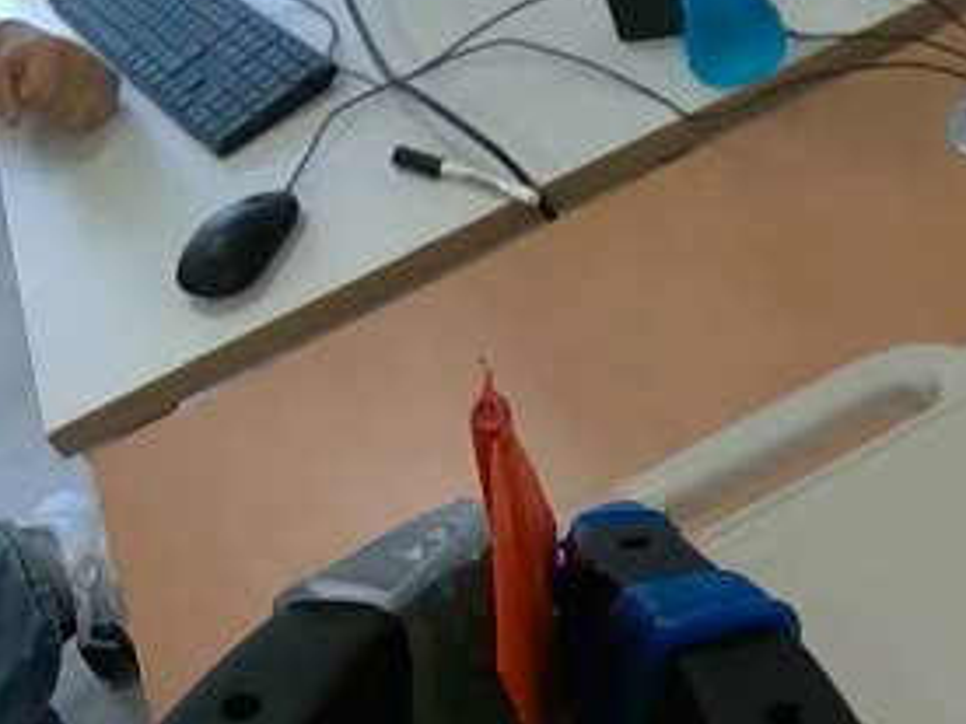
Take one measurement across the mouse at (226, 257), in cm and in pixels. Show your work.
Physical size ≈ 9.6 cm
Endpoints: (192, 292), (288, 195)
Size in the image = √((288 - 192)² + (292 - 195)²) = 136 px
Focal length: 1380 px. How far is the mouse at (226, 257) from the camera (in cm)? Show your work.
Depth = focal length · physical size / size in the image = 1380 · 9.6 / 136 = 97.4 cm
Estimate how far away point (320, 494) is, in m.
0.78
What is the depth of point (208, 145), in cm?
101.9
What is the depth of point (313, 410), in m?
0.83
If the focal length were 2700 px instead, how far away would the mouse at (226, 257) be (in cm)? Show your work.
Depth = focal length · physical size / size in the image = 2700 · 9.6 / 136 = 190.6 cm
